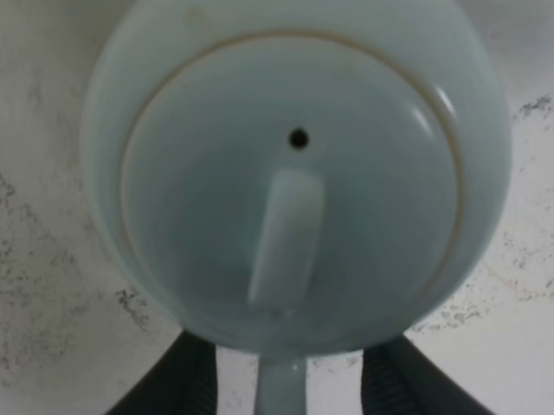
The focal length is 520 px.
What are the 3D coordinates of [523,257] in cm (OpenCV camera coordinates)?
(7.1, 1.4, 15.6)

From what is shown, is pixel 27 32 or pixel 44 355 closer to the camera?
pixel 27 32

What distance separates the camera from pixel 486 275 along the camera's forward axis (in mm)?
160

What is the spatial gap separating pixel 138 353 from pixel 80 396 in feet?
0.100

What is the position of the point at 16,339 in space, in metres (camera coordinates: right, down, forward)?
(-0.089, 0.043, 0.179)

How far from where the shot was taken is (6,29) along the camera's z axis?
0.137m

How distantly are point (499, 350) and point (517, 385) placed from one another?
0.016 meters

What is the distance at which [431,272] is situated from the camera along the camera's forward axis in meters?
0.077

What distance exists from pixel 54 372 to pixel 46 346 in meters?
0.011

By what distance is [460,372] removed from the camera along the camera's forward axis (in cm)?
17.5

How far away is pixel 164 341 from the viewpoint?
0.578 feet

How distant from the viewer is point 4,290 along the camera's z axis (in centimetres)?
17.1

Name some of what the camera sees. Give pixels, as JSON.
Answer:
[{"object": "blue porcelain teapot", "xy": [286, 173]}]

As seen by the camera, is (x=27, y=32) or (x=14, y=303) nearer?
(x=27, y=32)

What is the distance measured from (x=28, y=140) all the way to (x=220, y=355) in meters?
0.090

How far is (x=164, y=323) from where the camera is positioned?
0.173 m

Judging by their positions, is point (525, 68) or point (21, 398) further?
point (21, 398)

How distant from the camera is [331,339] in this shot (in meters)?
0.081
